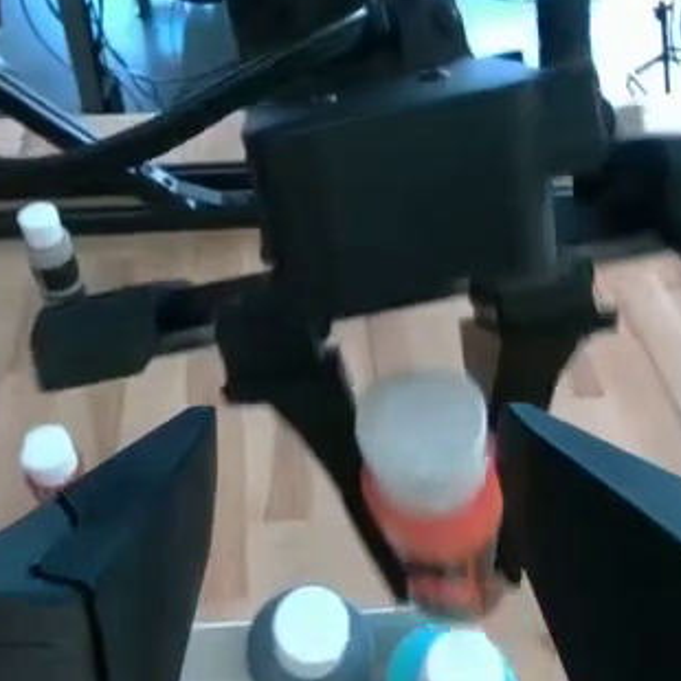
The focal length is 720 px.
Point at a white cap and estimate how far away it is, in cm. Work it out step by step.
Location: (420, 425)
Opposite edges: (421, 372), (421, 512)
Apparent size = 512 - 372 = 140 px
Physical size ≈ 3.0 cm
Distance from the camera = focal length × physical size / apparent size = 720 × 3.0 / 140 = 15.4 cm
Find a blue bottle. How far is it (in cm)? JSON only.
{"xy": [449, 679], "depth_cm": 24.2}
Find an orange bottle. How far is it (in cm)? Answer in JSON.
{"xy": [433, 497], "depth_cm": 15.2}
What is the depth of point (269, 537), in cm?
45.0
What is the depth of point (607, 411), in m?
0.514
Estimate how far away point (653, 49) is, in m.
2.500
